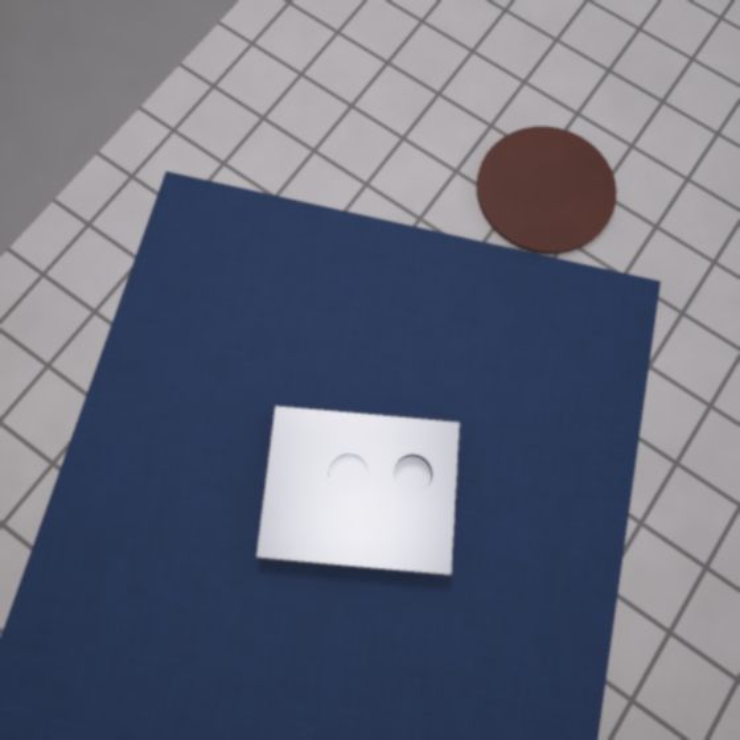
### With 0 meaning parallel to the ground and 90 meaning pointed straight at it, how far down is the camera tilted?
75 deg

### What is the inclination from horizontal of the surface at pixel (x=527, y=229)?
0 deg

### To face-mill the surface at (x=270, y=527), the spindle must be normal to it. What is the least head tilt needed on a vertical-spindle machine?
0 deg

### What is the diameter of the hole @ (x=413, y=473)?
2.3 centimetres

